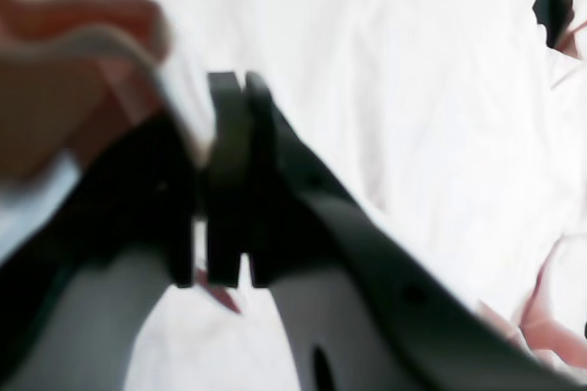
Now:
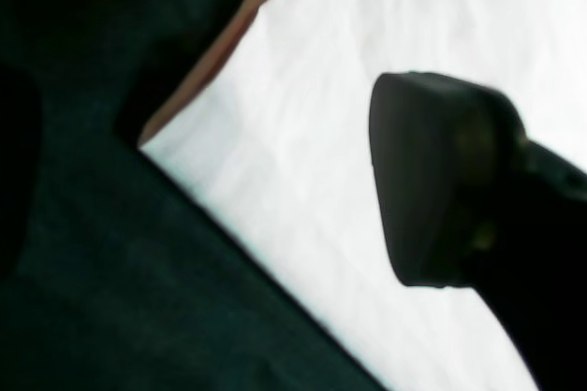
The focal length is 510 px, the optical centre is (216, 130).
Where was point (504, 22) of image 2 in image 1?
out of view
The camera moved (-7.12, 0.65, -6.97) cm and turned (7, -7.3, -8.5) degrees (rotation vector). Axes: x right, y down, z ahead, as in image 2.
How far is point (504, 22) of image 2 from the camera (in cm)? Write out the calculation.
Same point in image 1: out of view, so can't triangulate
Estimated depth ~ 26.0 cm
